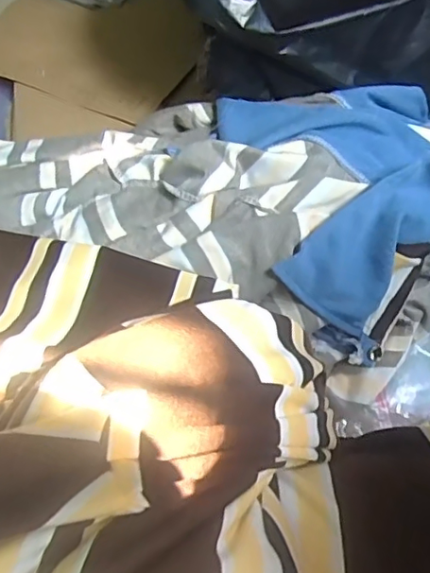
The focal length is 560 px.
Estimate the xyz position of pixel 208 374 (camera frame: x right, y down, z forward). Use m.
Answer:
(-0.003, 0.041, 0.270)

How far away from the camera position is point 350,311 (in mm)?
423

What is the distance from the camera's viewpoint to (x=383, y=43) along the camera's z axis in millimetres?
454

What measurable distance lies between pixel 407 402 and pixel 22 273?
319mm

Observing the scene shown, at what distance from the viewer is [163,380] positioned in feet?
0.880

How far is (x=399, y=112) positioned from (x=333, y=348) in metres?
0.226

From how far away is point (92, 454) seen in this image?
24.3cm

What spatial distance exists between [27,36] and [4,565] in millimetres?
580

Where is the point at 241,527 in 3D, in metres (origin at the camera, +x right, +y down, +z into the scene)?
(0.012, 0.101, 0.243)

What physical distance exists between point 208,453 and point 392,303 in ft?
0.796

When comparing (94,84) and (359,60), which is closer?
(359,60)

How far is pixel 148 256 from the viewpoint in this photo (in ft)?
1.399

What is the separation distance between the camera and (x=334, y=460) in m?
0.307

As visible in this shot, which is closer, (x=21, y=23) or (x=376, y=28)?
(x=376, y=28)

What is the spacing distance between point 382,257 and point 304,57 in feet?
0.569

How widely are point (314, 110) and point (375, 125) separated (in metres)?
0.053

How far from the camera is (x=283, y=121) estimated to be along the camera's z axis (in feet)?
1.510

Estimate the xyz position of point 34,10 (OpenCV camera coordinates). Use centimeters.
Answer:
(-20.9, -32.2, 66.7)

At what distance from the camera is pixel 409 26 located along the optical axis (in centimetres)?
44.9

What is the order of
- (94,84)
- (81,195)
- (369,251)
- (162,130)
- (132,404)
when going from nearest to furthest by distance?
(132,404) < (369,251) < (81,195) < (162,130) < (94,84)

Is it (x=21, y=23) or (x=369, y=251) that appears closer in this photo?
(x=369, y=251)

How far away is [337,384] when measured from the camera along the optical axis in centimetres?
44.5

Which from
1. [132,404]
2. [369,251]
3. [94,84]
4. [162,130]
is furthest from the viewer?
[94,84]
